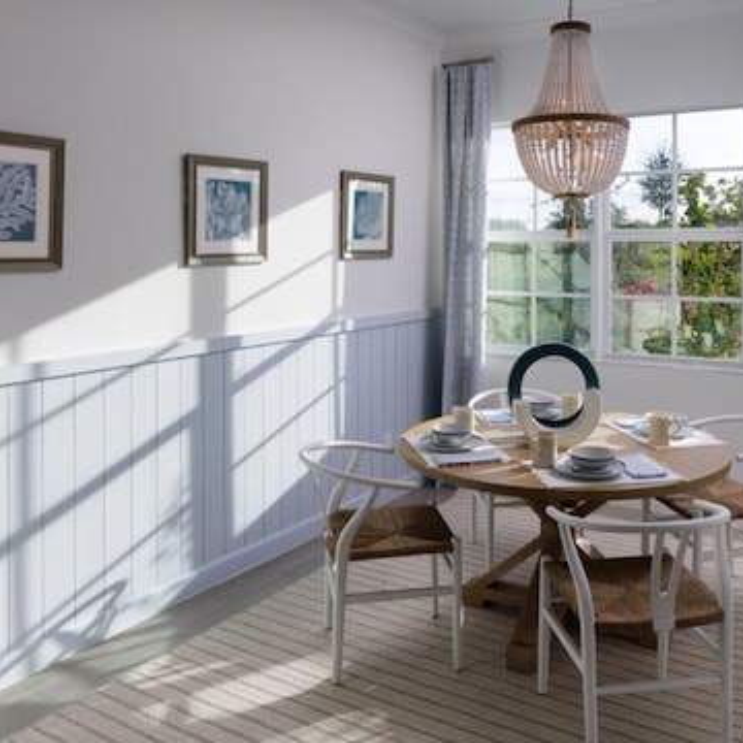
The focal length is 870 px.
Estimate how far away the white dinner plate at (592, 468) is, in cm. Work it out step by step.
Opposite edges: (554, 468), (622, 472)
Physical span ~ 22.2 cm
Span in the image = sqrt((622 - 554)**2 + (472 - 468)**2) = 68 px
Depth = focal length * physical span / span in the image = 870 * 22.2 / 68 = 284.0 cm
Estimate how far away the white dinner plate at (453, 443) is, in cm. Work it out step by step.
Opposite edges: (419, 442), (478, 445)
Physical span ~ 21.5 cm
Span in the image = sqrt((478 - 419)**2 + (445 - 442)**2) = 59 px
Depth = focal length * physical span / span in the image = 870 * 21.5 / 59 = 317.0 cm
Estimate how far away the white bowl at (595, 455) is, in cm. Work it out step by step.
Opposite edges: (568, 457), (616, 457)
Physical span ~ 15.6 cm
Span in the image = 616 - 568 = 48 px
Depth = focal length * physical span / span in the image = 870 * 15.6 / 48 = 282.8 cm
